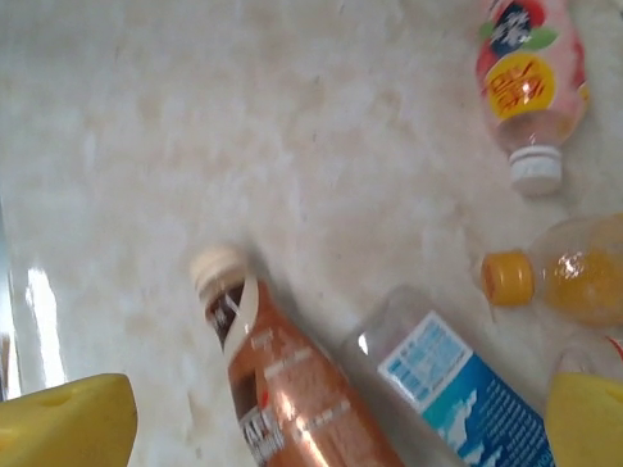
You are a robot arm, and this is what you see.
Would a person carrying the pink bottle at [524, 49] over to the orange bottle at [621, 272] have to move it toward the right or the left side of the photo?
right
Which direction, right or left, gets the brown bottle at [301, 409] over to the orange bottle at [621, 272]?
right
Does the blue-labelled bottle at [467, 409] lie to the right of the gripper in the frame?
yes
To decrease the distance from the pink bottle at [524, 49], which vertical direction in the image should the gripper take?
up
